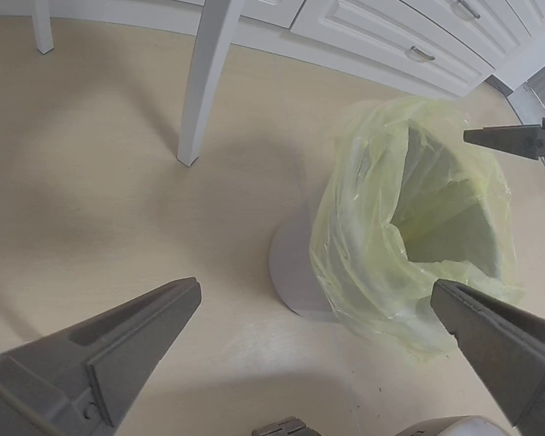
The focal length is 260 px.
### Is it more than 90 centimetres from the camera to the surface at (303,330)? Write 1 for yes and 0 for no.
0

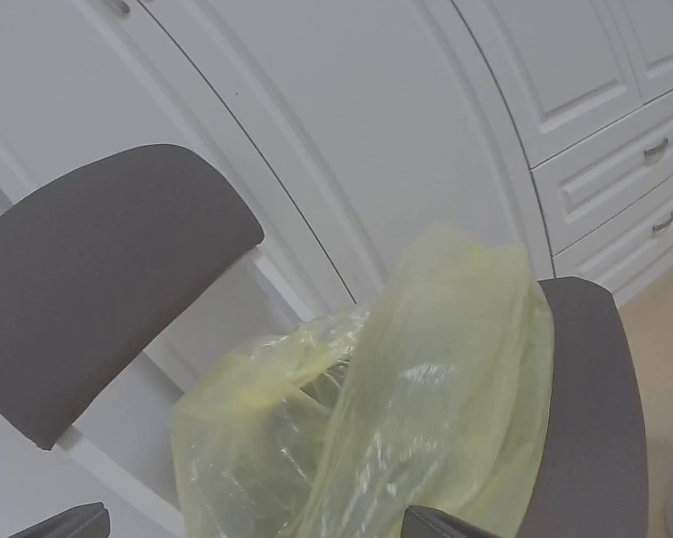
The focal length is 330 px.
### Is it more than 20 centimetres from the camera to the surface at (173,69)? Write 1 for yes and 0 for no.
1

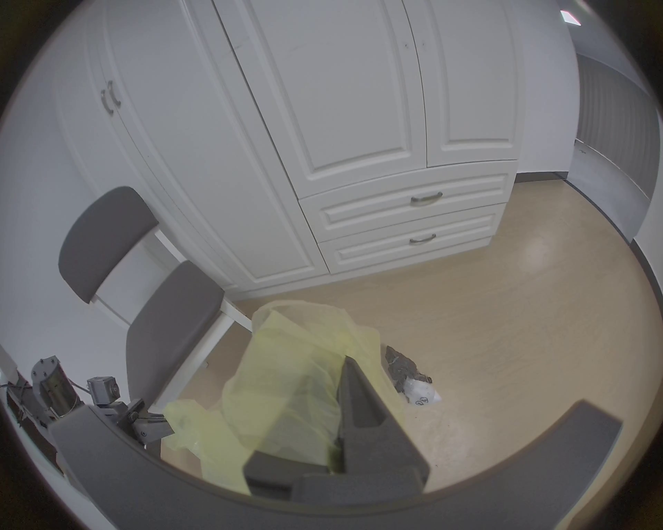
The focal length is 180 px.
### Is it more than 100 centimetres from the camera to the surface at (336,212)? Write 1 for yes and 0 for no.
0

